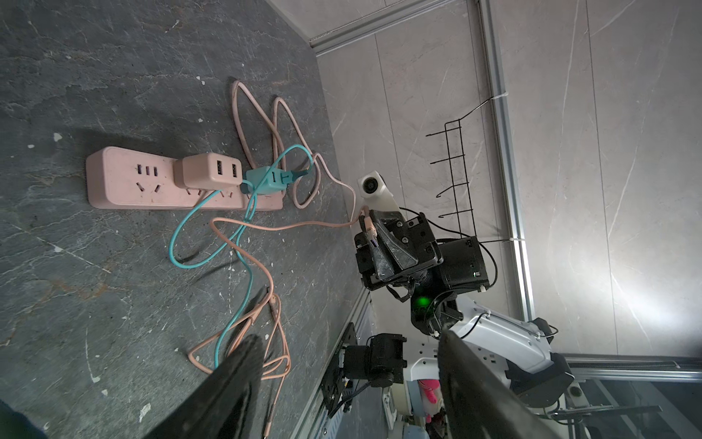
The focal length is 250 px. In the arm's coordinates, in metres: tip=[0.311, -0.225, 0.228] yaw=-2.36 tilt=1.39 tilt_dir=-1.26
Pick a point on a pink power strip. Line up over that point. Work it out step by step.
Pink power strip: at (130, 179)
Spot straight below the gripper: (47, 365)
Error right in the picture: about -0.026 m, after correcting for the viewing angle (in raw pixels, the point is right of the landing spot)
Error up in the picture: about 0.120 m
Picture right, in the arm's axes = (cos(yaw), sin(yaw)) = (cos(-2.36), sin(-2.36)) = (-0.710, -0.704)
Picture up, in the arm's axes = (-sin(yaw), cos(yaw)) = (0.704, -0.710)
Move = error right * picture right + error up * picture up = -0.026 * (-0.710, -0.704) + 0.120 * (0.704, -0.710) = (0.103, -0.067) m
Target = tip + move = (0.311, -0.225) + (0.103, -0.067) = (0.414, -0.292) m
Distance to move = sqrt(0.103^2 + (-0.067)^2) = 0.123 m
Already lined up (within 0.02 m)? 0.123 >= 0.02, so no
